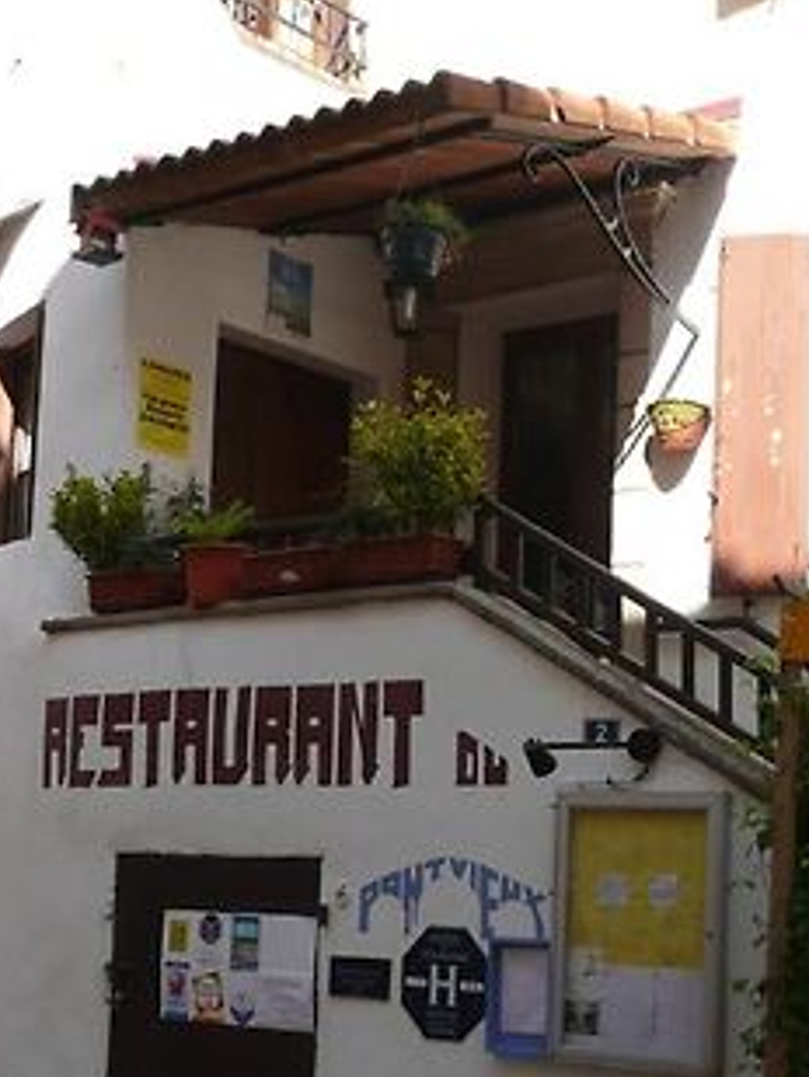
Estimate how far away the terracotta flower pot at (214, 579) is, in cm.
811.7
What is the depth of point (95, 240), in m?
8.75
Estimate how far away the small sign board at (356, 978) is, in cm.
737.5
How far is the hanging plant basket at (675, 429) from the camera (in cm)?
886.7
